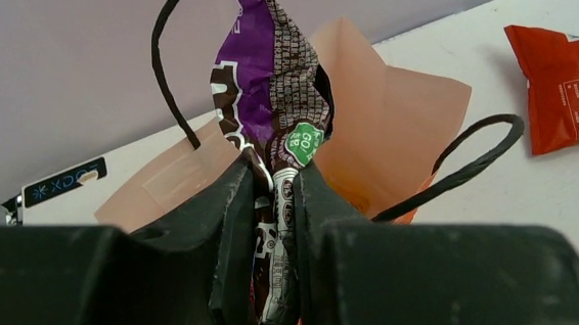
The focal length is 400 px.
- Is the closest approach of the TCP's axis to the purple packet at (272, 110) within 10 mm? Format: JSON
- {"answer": false}
